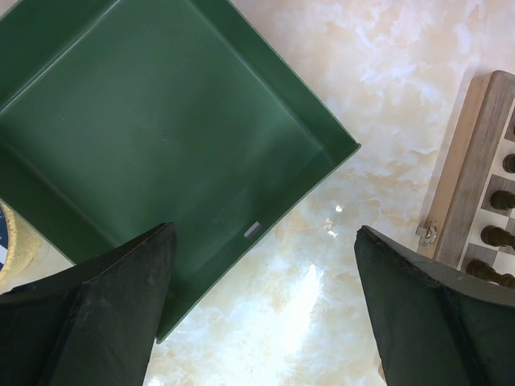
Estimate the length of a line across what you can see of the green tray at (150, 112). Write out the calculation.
True size: about 18.2 cm
Edges: (34, 225), (244, 20)
Apparent size = sqrt((244 - 34)^2 + (225 - 20)^2) = 293 px
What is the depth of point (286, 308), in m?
0.276
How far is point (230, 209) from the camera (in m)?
0.259
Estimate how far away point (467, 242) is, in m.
0.266
